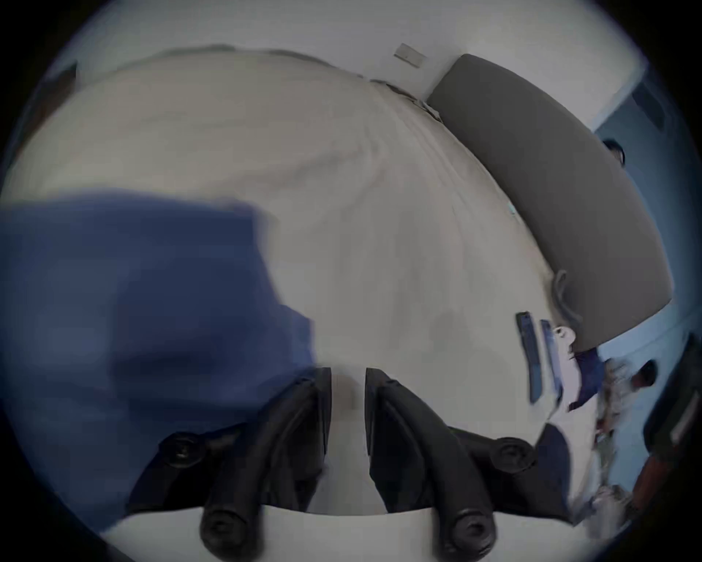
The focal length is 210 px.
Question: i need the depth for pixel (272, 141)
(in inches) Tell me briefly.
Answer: Somewhere near 6.5 in.

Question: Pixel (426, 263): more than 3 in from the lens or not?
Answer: yep

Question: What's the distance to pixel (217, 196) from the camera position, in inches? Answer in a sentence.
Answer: Pixel (217, 196) sits about 4.5 in away.

